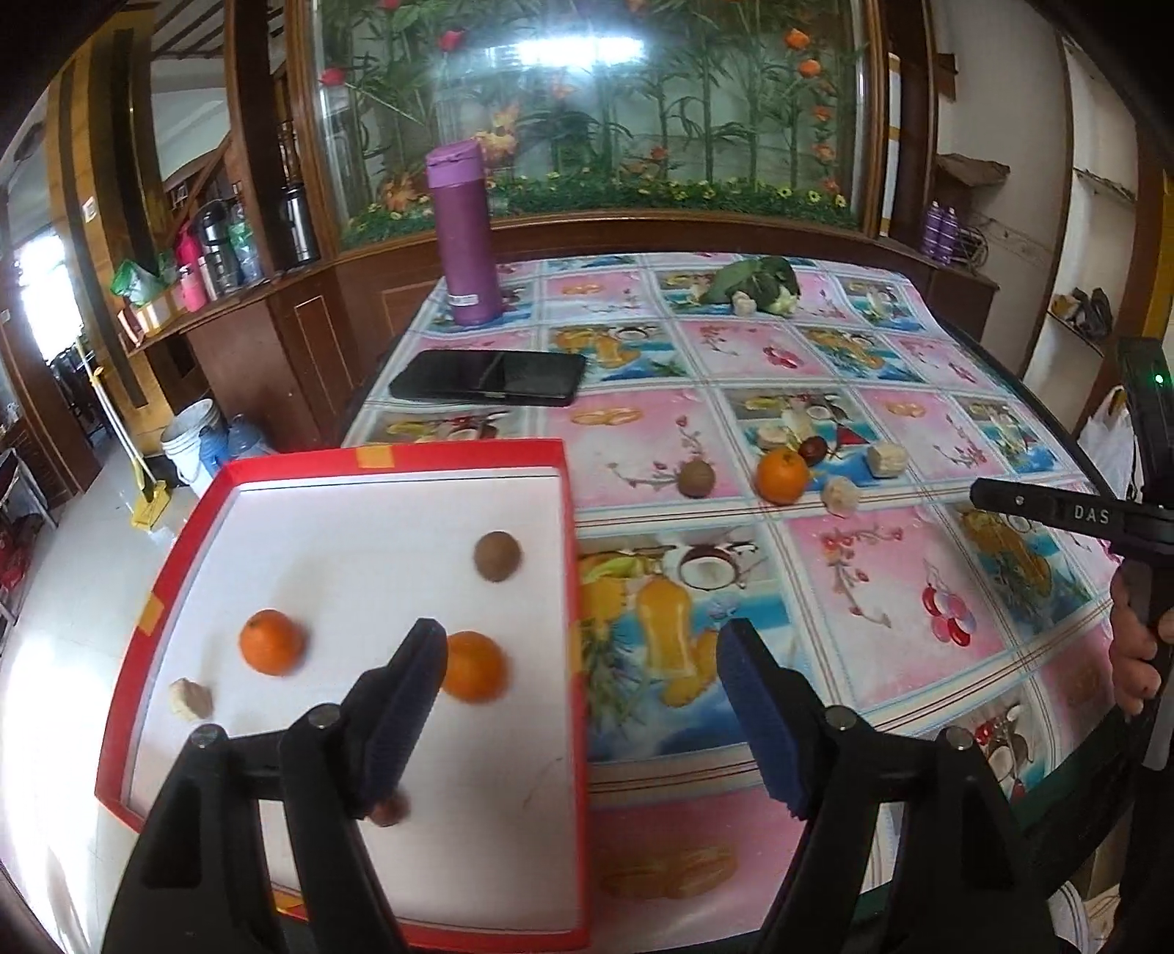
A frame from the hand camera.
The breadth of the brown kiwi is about 2.6cm.
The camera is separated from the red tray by 20.1cm.
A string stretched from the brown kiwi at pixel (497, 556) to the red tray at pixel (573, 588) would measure 4.6cm.
